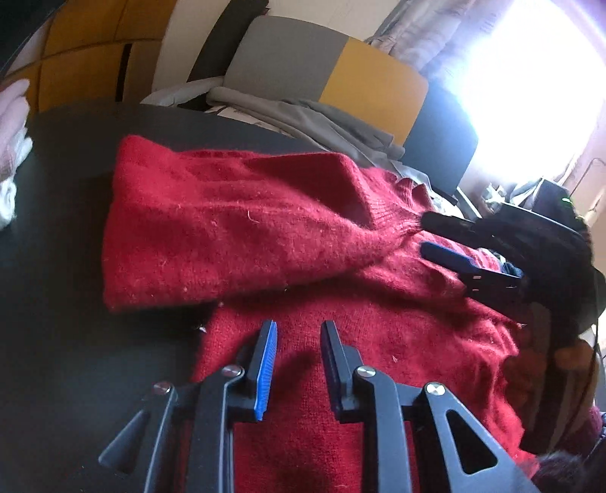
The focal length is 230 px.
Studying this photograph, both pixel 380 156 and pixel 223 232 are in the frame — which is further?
pixel 380 156

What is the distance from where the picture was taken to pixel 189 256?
0.362ft

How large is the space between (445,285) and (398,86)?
35.28 inches

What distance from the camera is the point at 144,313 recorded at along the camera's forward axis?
0.368 ft

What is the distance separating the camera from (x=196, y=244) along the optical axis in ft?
0.370

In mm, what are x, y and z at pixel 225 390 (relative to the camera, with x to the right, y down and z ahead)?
(-24, 42, 67)

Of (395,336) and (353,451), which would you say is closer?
(353,451)

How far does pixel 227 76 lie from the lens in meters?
0.648

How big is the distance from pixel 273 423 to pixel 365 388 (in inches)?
2.30

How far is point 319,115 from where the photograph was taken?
63.0 cm

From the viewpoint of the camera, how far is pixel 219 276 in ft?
0.384

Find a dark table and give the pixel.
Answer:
(67, 266)

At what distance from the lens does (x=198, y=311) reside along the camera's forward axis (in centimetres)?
12.8

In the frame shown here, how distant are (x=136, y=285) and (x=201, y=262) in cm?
3.6

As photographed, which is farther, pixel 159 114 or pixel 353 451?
pixel 159 114

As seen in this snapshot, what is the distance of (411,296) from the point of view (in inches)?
6.82

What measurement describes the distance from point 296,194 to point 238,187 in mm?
47

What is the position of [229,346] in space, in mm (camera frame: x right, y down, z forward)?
(-35, 43, 111)
